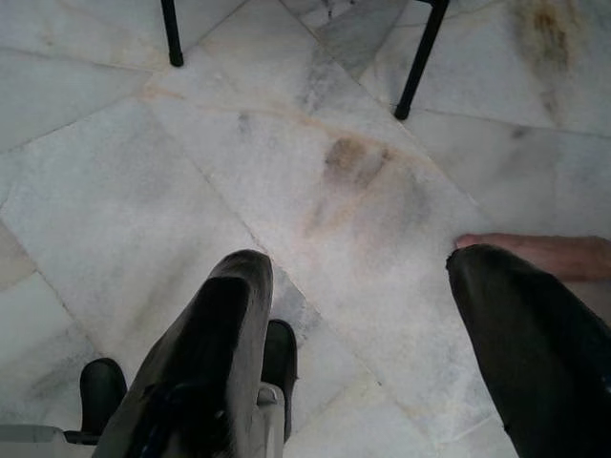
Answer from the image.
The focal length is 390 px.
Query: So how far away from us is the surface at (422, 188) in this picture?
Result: 26.2 in
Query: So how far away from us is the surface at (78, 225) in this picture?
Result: 26.5 in
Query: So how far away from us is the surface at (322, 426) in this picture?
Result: 24.4 in
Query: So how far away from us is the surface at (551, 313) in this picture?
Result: 2.6 in
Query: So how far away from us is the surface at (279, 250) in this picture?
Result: 25.9 in
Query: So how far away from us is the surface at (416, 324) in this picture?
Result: 24.9 in
